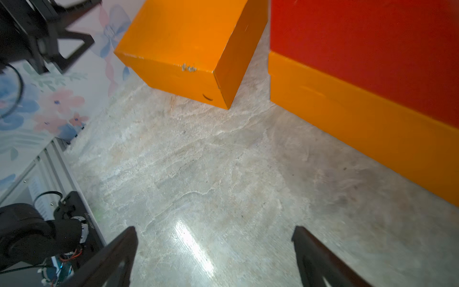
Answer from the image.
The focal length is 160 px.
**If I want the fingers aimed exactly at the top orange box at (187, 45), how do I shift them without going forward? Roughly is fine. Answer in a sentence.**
Lining up the fingers on the top orange box means moving them 6 centimetres to the left and 11 centimetres up.

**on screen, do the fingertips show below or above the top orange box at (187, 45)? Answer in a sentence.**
The fingertips appear below the top orange box at (187, 45) in the photo.

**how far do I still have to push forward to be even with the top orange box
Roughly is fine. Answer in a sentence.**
For the fingertips to be even with the top orange box, the arm must advance 29 centimetres.

